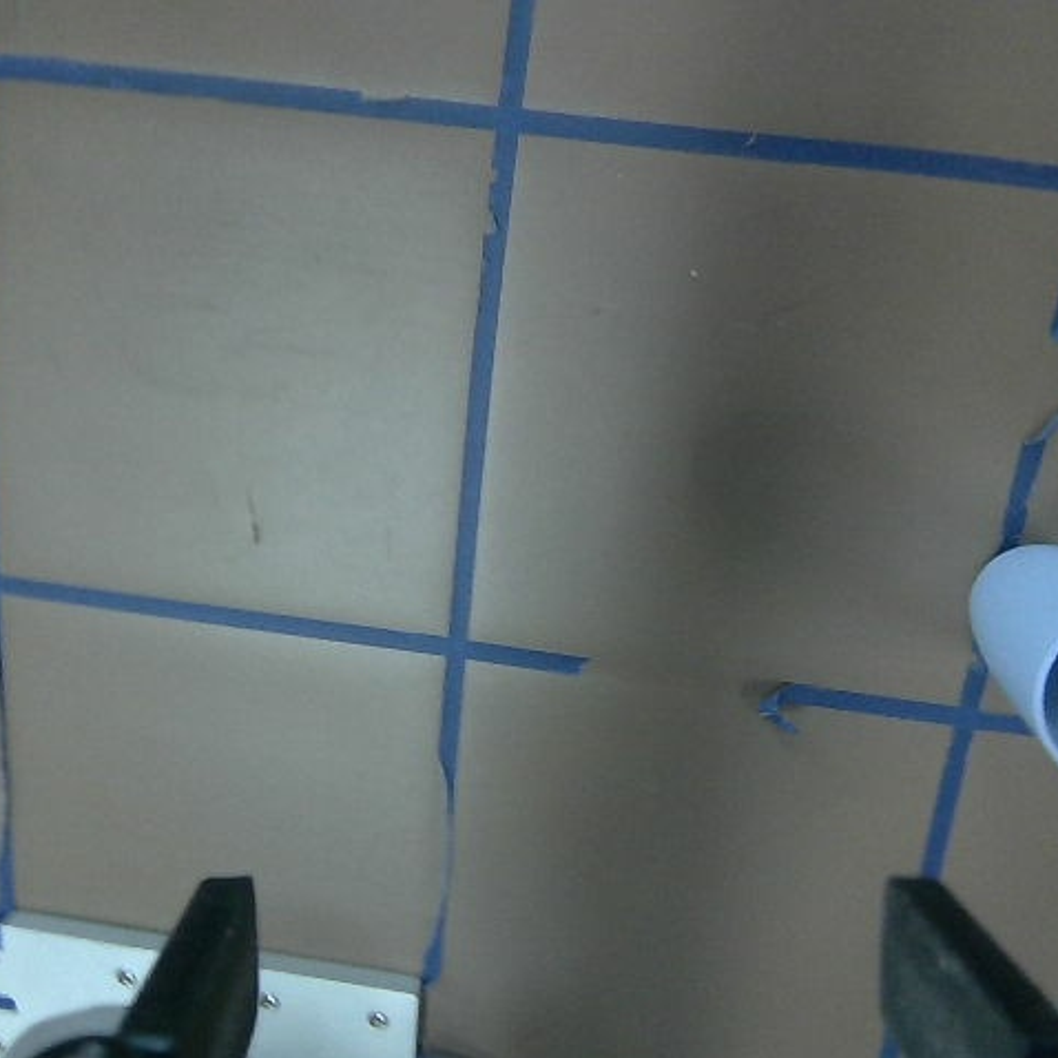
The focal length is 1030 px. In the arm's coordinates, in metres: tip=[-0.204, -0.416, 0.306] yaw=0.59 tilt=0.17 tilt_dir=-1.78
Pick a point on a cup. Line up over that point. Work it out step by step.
Cup: pixel (1054, 642)
Spot straight below the gripper: (596, 499)
Offset right in the picture ≈ 0.161 m
Offset up in the picture ≈ -0.031 m
Picture right, in the arm's axes = (cos(yaw), sin(yaw)) = (cos(0.59), sin(0.59)) = (0.831, 0.556)
Picture up, in the arm's axes = (-sin(yaw), cos(yaw)) = (-0.556, 0.831)
Move = offset right × picture right + offset up × picture up = 0.161 × (0.831, 0.556) + (-0.031) × (-0.556, 0.831) = (0.151, 0.064) m
New position = tip + move = (-0.204, -0.416) + (0.151, 0.064) = (-0.053, -0.352) m
Distance to move = √(0.151² + 0.064²) = 0.164 m
Already lined up (within 0.02 m)? 0.164 ≥ 0.02, so no
